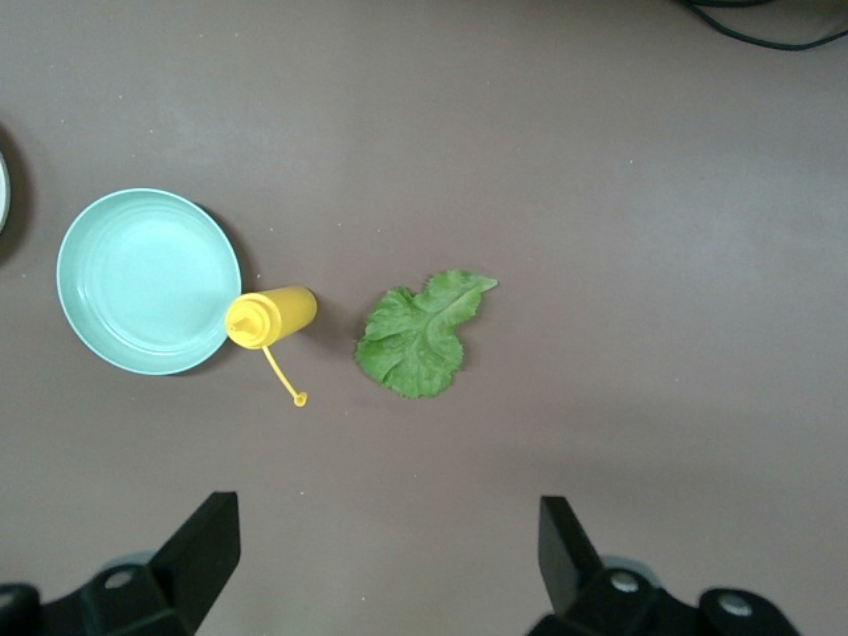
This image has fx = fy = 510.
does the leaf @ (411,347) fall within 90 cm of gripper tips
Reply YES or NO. YES
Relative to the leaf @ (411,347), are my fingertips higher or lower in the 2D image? lower
